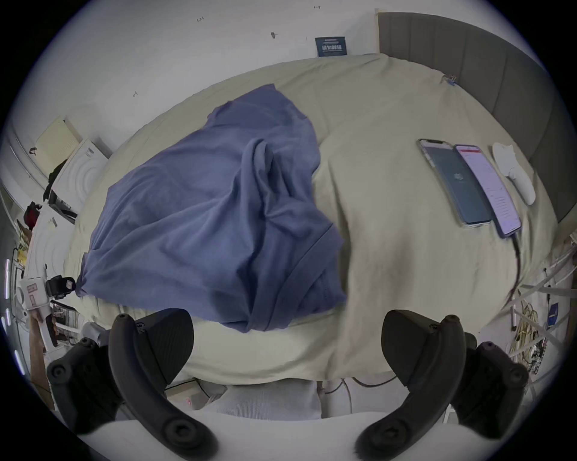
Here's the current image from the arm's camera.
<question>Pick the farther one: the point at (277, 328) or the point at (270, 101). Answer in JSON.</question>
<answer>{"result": "point at (270, 101)"}</answer>
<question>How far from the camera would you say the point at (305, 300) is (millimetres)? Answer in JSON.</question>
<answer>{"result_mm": 133}</answer>
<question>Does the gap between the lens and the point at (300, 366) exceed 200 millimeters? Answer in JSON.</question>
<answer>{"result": false}</answer>
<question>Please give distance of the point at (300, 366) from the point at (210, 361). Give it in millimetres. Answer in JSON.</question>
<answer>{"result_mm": 94}</answer>
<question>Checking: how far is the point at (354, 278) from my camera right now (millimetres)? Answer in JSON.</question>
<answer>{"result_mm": 137}</answer>
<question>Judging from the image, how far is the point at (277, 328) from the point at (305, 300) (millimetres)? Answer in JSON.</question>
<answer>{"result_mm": 35}</answer>
